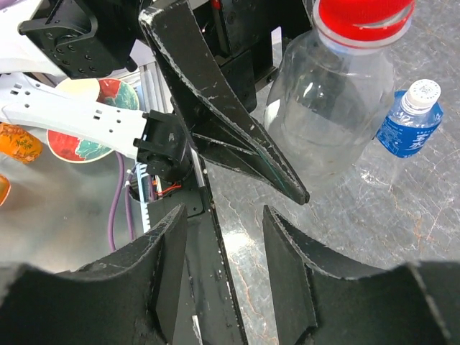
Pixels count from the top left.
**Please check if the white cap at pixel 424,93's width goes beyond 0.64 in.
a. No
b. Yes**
b.

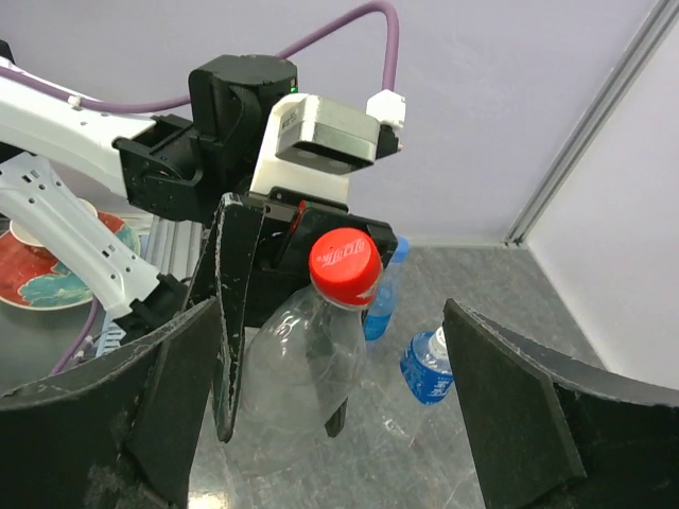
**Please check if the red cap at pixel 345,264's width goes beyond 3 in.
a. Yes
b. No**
b.

